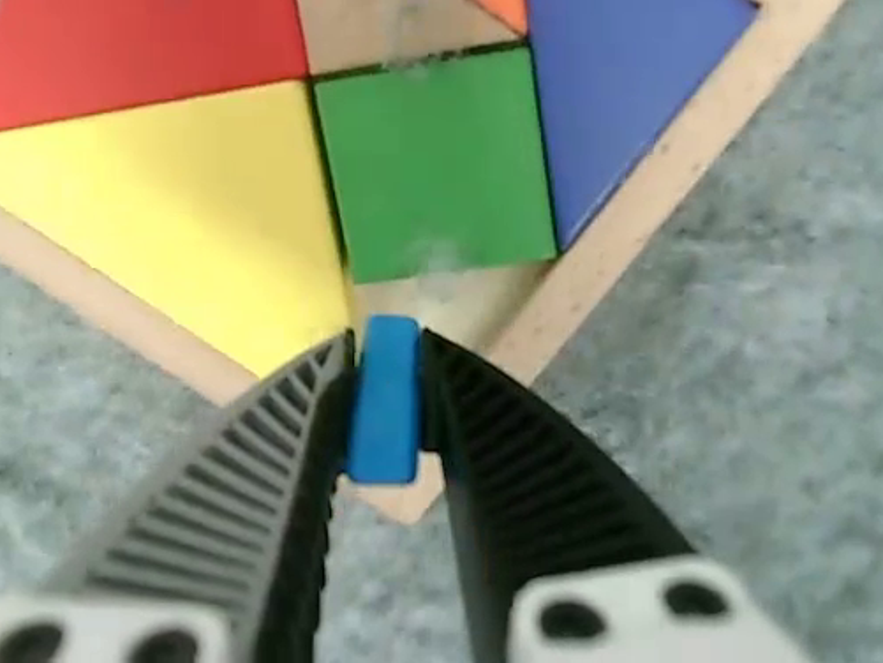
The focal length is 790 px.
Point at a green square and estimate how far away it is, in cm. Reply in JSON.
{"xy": [441, 161], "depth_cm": 13.3}
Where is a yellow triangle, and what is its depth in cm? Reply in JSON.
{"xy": [177, 214], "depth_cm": 13.9}
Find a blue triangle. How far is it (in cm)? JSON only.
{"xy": [615, 48], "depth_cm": 12.7}
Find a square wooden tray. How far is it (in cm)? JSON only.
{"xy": [712, 117], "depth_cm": 13.0}
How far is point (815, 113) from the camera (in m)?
0.137
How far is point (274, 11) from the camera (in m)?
0.127
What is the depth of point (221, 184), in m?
0.137
